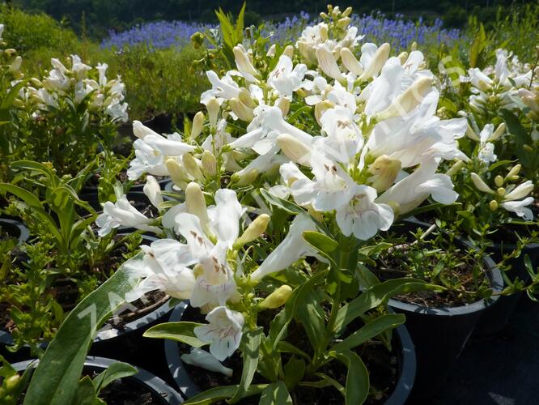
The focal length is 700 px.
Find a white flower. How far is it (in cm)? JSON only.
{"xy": [163, 270], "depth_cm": 27.3}
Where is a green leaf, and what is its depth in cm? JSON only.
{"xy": [370, 331], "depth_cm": 31.7}
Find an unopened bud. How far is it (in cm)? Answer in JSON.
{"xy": [196, 202], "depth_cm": 28.3}
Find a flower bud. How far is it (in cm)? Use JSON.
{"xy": [407, 100], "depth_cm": 28.4}
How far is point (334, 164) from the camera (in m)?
0.27
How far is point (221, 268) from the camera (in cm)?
26.4
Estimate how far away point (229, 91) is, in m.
0.39
